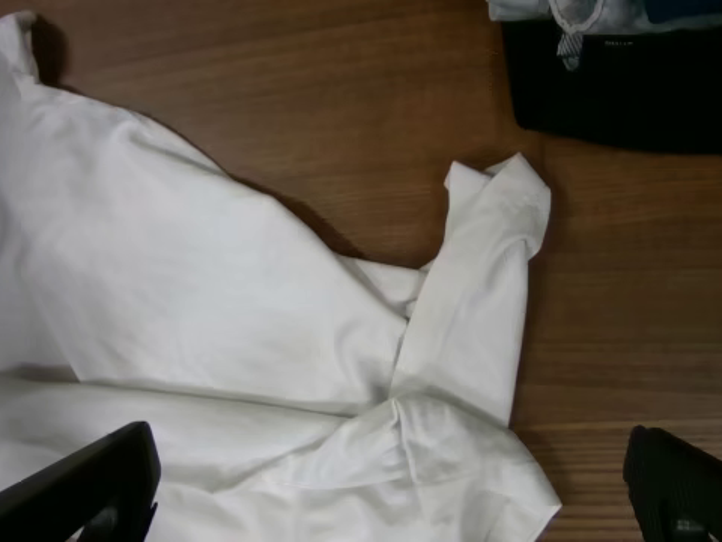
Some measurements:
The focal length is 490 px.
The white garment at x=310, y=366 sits 240 millimeters from the gripper's fingertips.
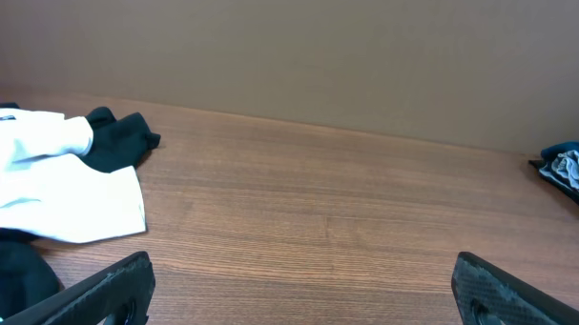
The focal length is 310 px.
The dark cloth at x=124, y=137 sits 428 millimeters from the gripper's fingertips.
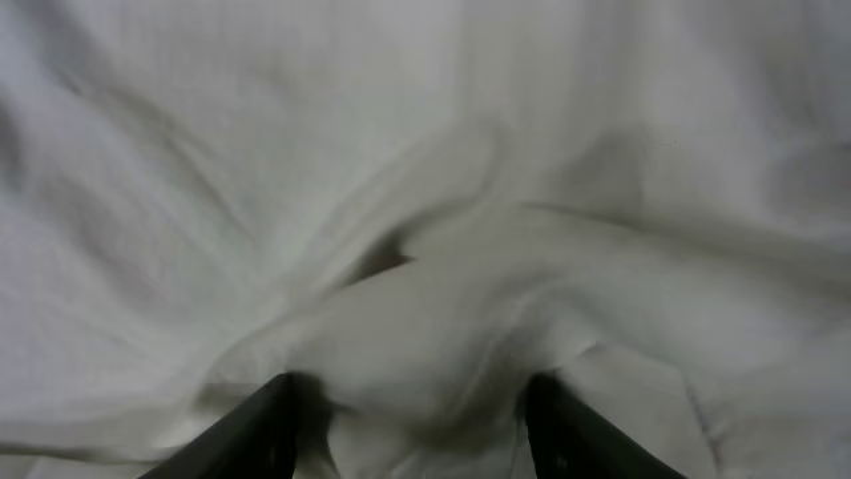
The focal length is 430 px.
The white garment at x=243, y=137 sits 76 millimeters from the gripper's fingertips.
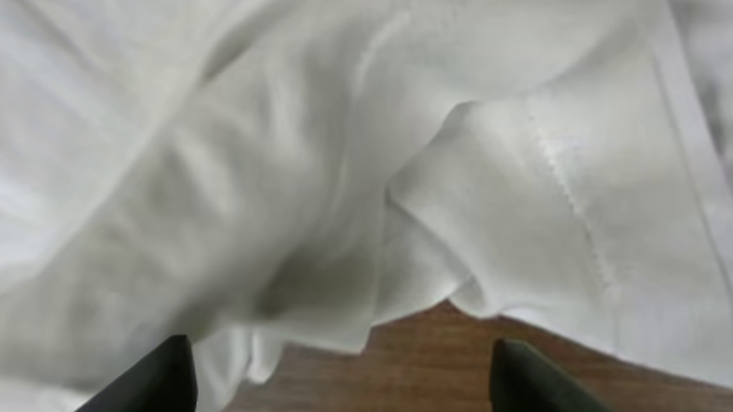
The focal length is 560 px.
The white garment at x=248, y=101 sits 70 millimeters from the gripper's fingertips.
